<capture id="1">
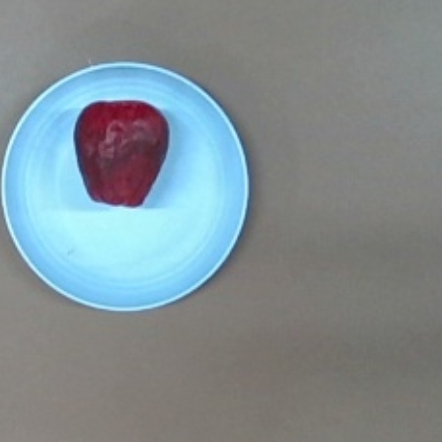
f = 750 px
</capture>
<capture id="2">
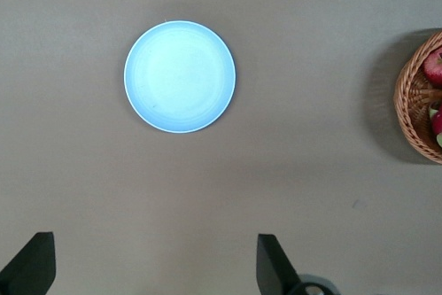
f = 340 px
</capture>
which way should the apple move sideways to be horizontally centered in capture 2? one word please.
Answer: left
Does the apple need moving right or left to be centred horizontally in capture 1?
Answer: right
